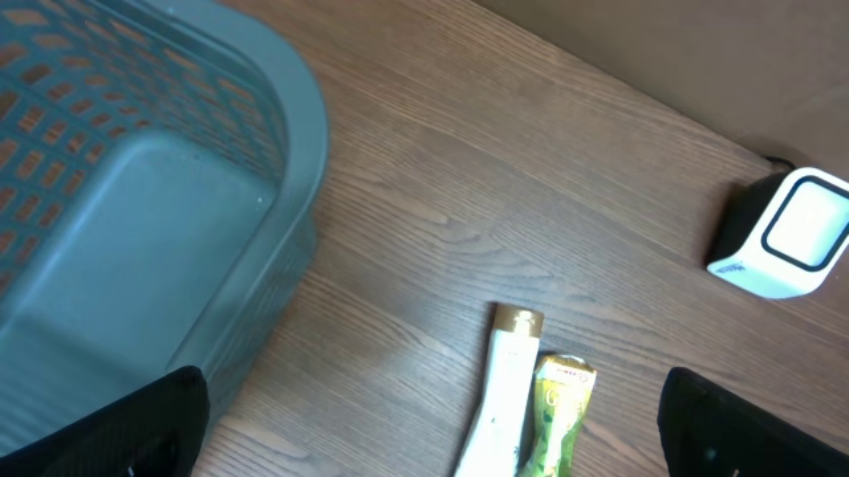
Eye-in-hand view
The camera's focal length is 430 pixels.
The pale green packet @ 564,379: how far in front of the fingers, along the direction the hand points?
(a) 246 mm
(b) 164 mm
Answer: a
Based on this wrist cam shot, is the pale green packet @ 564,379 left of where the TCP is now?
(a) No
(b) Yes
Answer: a
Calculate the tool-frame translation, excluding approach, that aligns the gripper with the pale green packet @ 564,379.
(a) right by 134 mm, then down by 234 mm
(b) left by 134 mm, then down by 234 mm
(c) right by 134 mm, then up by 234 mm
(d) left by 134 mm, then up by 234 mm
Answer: a
